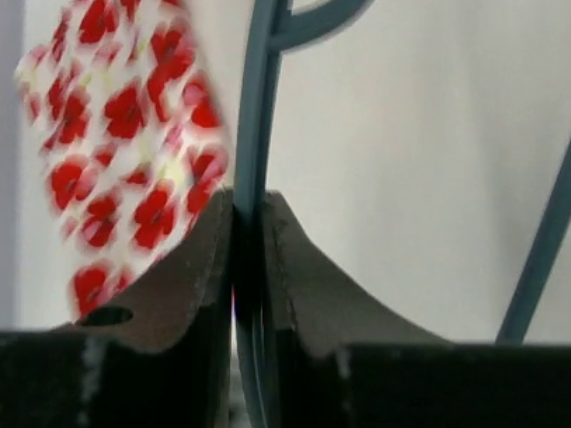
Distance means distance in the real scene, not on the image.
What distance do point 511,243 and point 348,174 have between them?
12.0 cm

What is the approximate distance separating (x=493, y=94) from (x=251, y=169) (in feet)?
0.84

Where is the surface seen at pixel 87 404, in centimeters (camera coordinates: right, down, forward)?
(-1.2, 1.2, 3.3)

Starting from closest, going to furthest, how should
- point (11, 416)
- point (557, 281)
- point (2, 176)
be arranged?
point (11, 416) → point (557, 281) → point (2, 176)

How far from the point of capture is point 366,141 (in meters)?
0.39

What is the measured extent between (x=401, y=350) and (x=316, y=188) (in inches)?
14.57

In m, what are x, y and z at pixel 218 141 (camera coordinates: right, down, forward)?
(-0.057, -0.062, 0.462)

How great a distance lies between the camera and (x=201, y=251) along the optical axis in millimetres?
104

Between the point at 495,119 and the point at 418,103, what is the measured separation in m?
0.05

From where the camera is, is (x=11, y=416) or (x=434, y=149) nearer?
(x=11, y=416)

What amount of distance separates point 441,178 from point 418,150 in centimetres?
2.6

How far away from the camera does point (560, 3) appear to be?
0.32 metres

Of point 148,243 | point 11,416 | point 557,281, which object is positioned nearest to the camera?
point 11,416

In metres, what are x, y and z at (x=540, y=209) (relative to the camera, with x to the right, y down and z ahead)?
(0.138, -0.002, 0.306)

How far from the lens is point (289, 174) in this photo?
1.388 ft

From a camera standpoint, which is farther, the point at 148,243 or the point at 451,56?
the point at 148,243

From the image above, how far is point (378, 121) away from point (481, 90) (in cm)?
7.1

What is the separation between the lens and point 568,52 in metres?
0.31

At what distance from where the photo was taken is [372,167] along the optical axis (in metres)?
0.38

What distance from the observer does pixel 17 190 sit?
747 mm

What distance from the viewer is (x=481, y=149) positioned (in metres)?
0.33

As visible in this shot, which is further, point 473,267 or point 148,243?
point 148,243

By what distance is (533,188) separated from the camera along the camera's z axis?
311mm
